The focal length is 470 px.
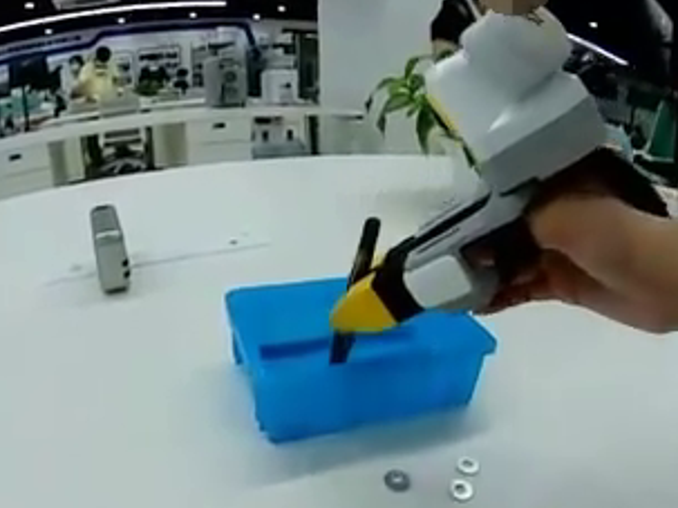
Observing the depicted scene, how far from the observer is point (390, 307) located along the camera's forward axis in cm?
23.8

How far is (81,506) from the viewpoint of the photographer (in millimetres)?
201

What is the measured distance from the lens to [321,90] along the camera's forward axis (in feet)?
11.552

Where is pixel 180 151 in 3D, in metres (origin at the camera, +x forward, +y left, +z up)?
(2.621, 0.895, 0.630)

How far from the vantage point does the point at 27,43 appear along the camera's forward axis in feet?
13.785

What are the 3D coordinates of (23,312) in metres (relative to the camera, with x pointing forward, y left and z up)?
(0.396, 0.315, -0.048)

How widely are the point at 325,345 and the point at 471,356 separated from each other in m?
0.120

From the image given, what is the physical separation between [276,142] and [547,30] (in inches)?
141.89

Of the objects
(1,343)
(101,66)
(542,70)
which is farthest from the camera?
(101,66)

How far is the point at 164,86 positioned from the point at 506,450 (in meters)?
5.221

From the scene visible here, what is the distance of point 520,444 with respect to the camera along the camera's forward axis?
28.7 cm

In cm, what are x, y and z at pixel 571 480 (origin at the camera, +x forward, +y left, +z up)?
(25.7, -16.1, -13.3)

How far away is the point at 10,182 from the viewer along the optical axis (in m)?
1.983

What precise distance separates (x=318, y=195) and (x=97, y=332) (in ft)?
1.710

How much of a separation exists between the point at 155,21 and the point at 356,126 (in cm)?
311.7

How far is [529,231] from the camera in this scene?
0.654 feet

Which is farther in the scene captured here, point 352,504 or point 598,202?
point 352,504

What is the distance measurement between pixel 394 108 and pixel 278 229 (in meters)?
0.287

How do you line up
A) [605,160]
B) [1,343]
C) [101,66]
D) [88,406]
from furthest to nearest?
[101,66], [1,343], [88,406], [605,160]

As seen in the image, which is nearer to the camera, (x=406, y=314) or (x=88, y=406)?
(x=406, y=314)

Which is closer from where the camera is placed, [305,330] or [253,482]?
[253,482]

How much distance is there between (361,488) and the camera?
0.796 feet

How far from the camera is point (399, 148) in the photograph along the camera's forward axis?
8.795ft
